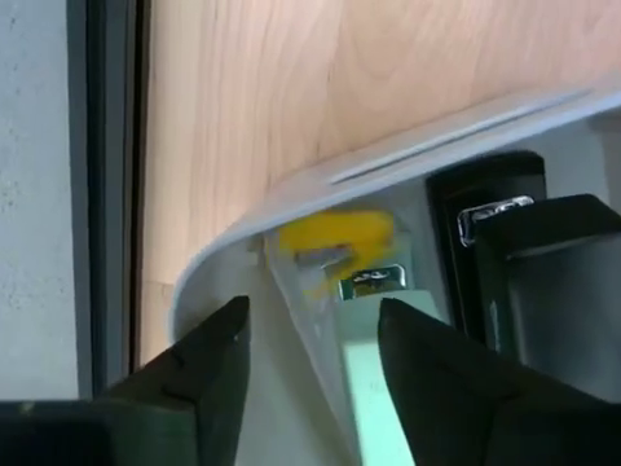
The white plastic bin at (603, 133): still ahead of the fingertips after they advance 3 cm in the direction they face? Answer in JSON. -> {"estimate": true}
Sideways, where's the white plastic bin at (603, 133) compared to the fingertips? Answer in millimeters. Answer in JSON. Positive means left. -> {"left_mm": -98}
